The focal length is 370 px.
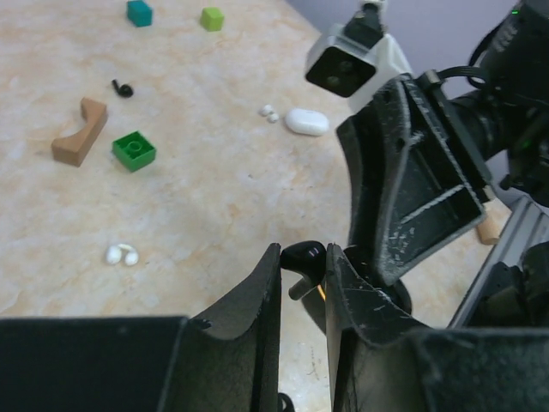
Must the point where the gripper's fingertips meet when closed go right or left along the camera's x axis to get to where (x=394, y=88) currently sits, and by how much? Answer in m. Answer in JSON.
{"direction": "right", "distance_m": 0.059}

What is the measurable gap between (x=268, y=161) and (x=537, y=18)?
1.096 feet

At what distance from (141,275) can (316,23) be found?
0.657 meters

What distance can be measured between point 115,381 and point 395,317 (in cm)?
6.2

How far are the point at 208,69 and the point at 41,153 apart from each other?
25.7 cm

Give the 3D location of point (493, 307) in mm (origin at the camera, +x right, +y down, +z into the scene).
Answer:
(275, 128, 441)

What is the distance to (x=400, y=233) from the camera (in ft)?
0.654

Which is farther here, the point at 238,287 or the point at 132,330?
the point at 238,287

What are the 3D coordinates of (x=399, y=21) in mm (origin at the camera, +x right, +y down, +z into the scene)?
(232, -344, 668)

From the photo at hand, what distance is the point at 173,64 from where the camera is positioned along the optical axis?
0.536m

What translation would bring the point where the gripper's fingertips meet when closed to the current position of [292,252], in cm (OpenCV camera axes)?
(-0.5, -0.1, -0.7)

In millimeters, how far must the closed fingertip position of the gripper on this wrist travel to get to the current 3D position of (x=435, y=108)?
141

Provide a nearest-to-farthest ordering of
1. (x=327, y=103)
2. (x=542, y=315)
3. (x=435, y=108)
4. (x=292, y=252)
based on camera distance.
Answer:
(x=292, y=252) < (x=435, y=108) < (x=542, y=315) < (x=327, y=103)

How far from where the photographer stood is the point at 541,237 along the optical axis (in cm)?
61.3

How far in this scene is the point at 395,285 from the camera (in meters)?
0.198

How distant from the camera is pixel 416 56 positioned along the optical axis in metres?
0.674

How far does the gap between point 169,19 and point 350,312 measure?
62.6 cm

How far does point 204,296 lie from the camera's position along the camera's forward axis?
36.9cm

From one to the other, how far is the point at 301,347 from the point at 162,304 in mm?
142

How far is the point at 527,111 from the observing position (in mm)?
258

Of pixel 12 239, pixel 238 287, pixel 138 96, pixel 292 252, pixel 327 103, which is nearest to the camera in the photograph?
pixel 238 287

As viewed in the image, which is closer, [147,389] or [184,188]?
[147,389]

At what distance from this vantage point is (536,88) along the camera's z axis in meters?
0.235

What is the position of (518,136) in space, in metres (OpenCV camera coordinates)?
(0.188, -0.053, 0.270)

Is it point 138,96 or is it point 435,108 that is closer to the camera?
point 435,108

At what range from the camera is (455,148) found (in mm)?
223

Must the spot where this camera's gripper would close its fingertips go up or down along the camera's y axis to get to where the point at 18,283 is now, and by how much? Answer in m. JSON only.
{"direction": "down", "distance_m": 0.045}
